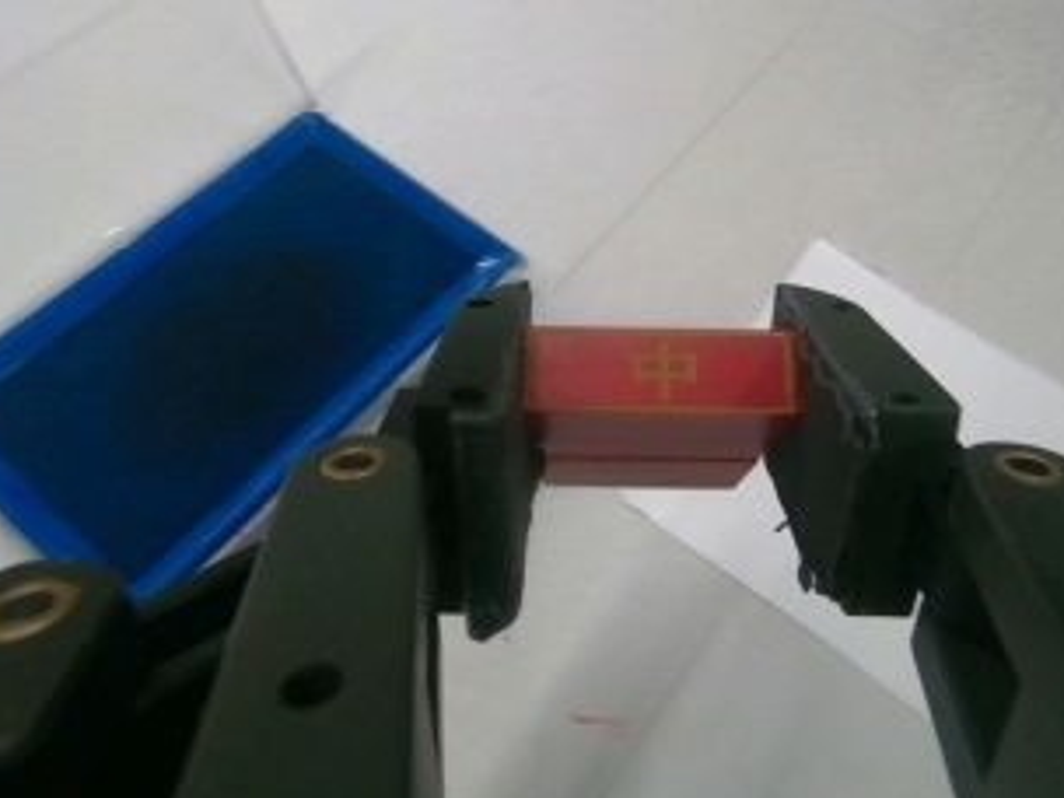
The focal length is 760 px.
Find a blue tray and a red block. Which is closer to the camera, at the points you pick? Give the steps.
Blue tray: at (127, 421), depth ≈ 18.5 cm
Red block: at (656, 404), depth ≈ 9.9 cm
Compare the depths: 9.9 < 18.5
Closer to the camera: red block
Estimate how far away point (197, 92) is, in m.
0.25
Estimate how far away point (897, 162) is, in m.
0.26
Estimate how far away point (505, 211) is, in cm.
23.6
